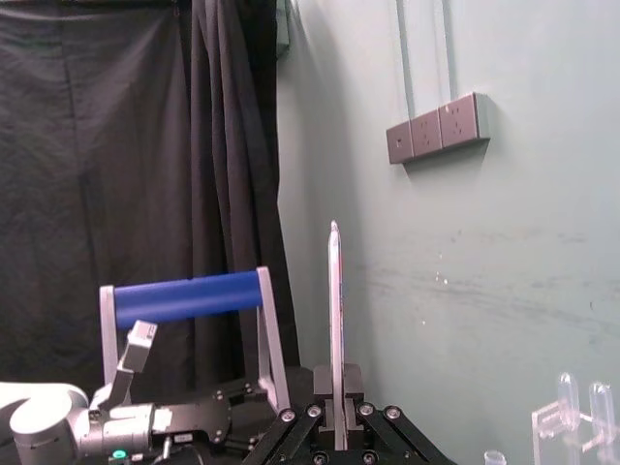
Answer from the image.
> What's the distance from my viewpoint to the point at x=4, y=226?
1234 millimetres
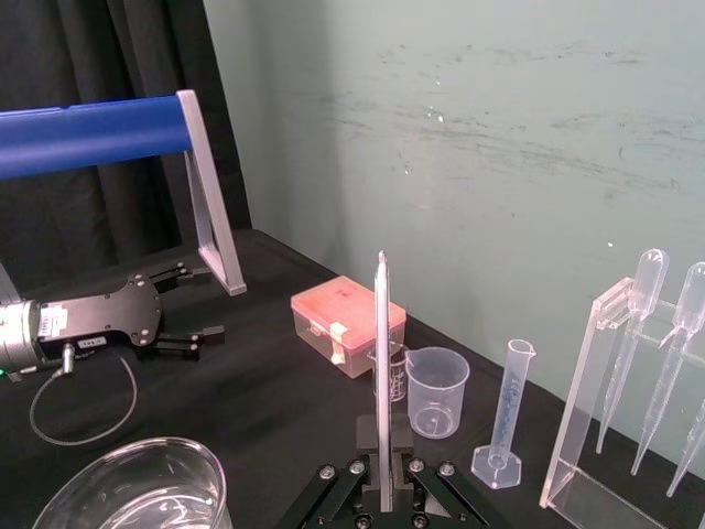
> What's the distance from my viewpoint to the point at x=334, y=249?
1194 millimetres
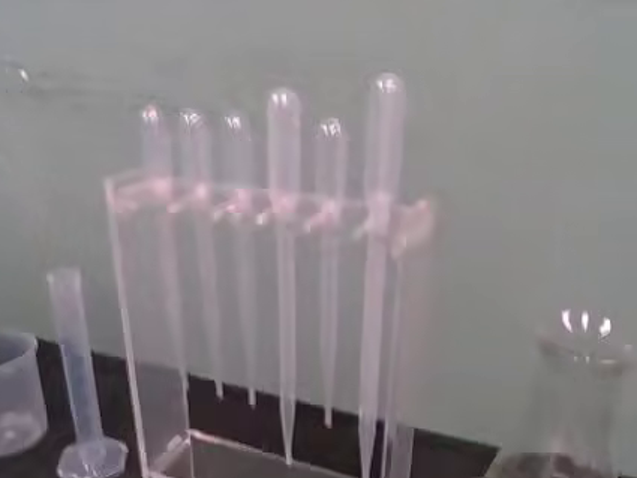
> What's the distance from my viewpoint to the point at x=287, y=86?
641 millimetres
